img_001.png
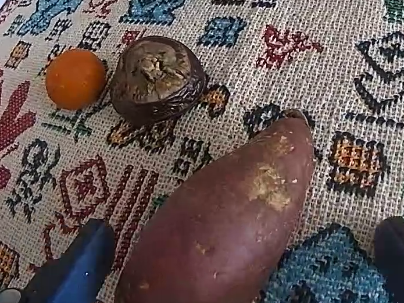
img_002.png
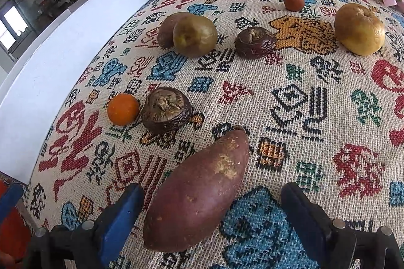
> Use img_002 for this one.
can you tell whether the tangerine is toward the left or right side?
left
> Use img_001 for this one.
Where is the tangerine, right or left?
left
